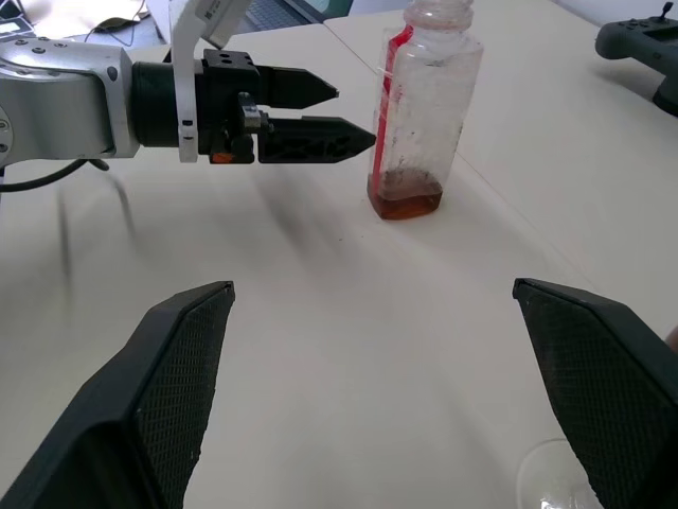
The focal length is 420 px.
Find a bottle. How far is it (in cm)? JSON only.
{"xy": [431, 58], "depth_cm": 26.3}
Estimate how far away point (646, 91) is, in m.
0.52
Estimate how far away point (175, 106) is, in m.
0.25
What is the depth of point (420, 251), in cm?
33.1
